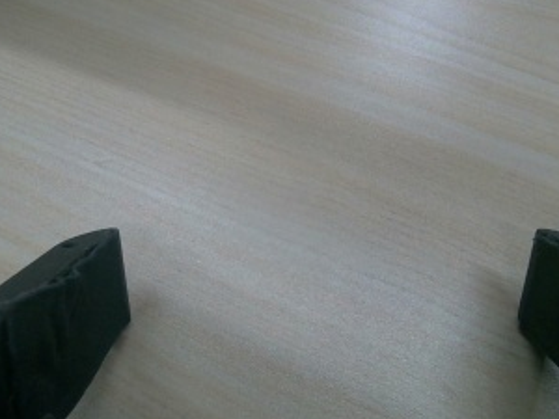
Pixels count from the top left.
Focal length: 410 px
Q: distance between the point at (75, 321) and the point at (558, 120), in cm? ~14.6 centimeters.
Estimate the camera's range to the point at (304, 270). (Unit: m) ~0.110 meters.
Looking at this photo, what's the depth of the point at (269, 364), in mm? ~100 millimeters.
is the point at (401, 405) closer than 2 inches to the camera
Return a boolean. False
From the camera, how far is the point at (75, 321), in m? ~0.066 meters.
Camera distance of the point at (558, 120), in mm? ~129 millimeters.
